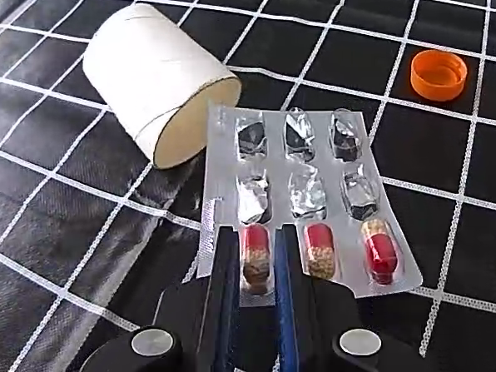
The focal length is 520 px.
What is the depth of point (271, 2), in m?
0.34
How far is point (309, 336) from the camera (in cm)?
8.1
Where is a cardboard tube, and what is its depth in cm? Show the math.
Pixel: (157, 81)
Endpoints: (120, 123), (193, 41)
Size in the image = √((193 − 120)² + (123 − 41)²) = 110 px
Physical size ≈ 5.6 cm
Depth = focal length × physical size / size in the image = 520 × 5.6 / 110 = 26.5 cm
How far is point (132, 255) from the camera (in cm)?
20.9
